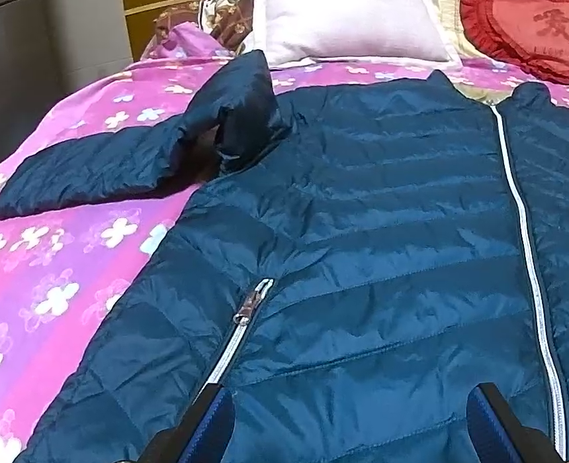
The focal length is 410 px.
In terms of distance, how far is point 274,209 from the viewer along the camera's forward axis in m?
0.313

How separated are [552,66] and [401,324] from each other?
3.043ft

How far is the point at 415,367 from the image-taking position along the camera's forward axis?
0.602 ft

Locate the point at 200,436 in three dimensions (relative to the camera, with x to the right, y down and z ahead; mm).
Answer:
(-22, 48, 87)

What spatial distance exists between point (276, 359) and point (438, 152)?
27.6 cm

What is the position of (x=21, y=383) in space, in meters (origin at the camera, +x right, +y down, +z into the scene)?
(-0.196, 0.099, 0.235)

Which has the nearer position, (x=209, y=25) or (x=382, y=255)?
(x=382, y=255)

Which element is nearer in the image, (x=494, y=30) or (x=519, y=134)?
(x=519, y=134)

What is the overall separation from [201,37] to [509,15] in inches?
29.25

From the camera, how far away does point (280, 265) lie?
27.1 centimetres

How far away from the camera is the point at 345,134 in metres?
0.424

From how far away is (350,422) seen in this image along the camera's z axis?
0.551 ft

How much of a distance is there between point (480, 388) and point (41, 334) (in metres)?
0.304

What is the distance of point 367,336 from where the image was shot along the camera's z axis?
205 mm

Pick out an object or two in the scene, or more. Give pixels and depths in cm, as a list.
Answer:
- jacket [384, 263]: 25.3 cm

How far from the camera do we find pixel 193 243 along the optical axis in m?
0.288

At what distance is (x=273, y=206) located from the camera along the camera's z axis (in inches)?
12.38
